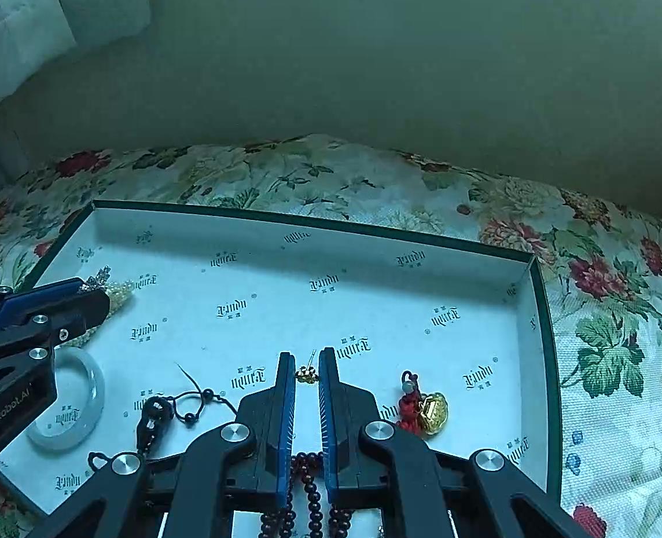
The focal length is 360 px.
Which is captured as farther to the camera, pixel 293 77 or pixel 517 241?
pixel 293 77

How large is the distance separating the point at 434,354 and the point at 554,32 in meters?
0.365

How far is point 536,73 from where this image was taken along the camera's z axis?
0.306 meters

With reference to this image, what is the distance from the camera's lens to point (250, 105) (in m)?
0.388

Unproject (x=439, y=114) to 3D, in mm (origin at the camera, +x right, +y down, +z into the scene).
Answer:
(127, -177, 369)

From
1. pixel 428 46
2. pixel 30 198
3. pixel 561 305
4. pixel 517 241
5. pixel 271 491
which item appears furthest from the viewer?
pixel 30 198

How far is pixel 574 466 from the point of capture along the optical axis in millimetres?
138

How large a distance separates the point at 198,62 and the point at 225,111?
0.239ft

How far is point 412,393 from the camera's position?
163 millimetres

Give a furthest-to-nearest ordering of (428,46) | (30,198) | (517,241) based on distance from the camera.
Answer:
(30,198), (428,46), (517,241)

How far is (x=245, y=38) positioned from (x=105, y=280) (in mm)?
299

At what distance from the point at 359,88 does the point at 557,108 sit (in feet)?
0.785

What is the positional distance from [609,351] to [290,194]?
27.6cm

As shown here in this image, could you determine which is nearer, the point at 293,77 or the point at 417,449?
the point at 417,449

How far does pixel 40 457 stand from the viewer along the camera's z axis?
13.5cm

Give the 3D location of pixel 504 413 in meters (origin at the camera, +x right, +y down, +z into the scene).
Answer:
(0.094, 0.076, 0.163)

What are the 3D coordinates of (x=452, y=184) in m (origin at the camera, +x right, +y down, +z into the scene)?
(0.116, -0.080, 0.316)

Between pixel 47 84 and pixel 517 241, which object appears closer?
pixel 517 241

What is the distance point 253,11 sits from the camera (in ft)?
1.013

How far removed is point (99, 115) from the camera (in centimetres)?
39.8

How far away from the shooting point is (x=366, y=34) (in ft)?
1.042

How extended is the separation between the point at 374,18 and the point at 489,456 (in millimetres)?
385

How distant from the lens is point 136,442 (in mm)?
152
